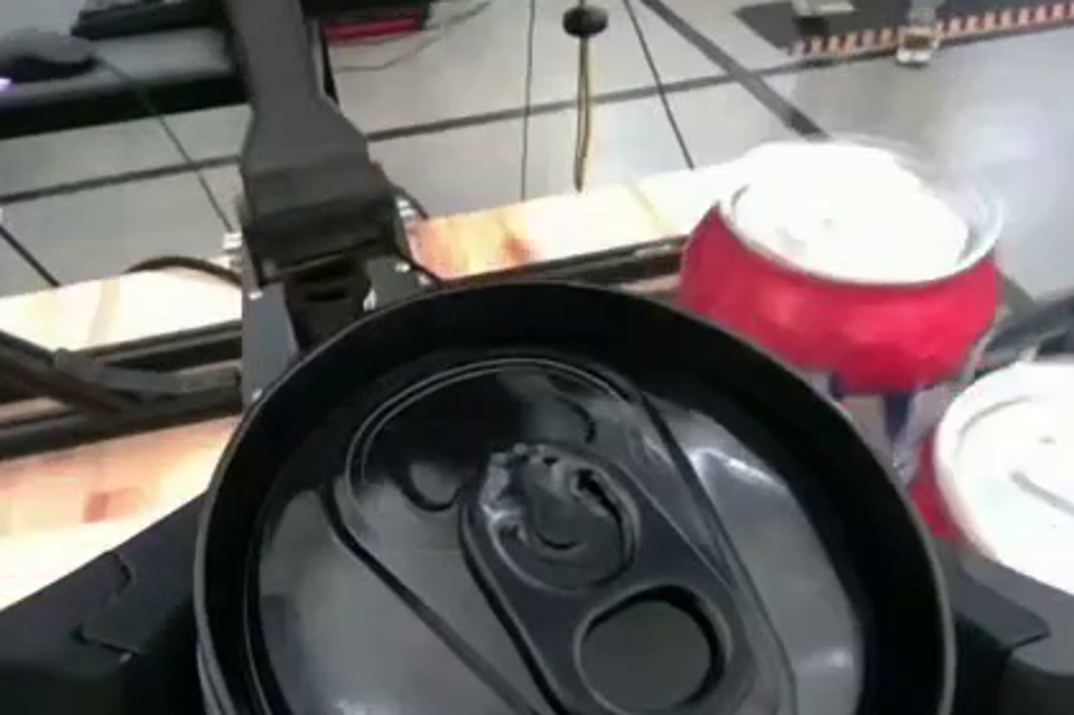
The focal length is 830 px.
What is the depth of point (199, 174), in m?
2.60
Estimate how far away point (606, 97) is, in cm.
271.3
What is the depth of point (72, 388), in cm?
49.4
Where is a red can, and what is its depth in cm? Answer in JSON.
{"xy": [838, 255], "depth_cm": 16.7}
